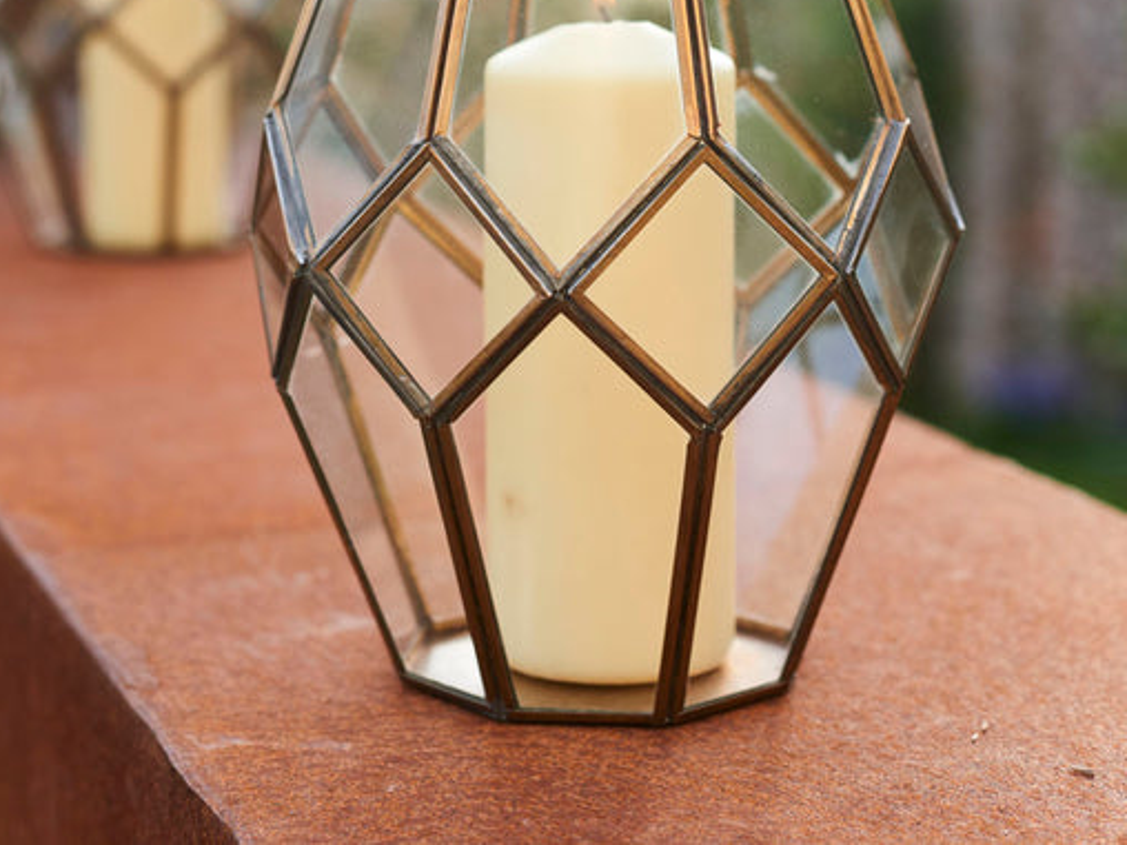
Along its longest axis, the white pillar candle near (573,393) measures 18.3cm.
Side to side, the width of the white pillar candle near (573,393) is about 6.8cm.
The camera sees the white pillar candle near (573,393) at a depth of 81.3cm.
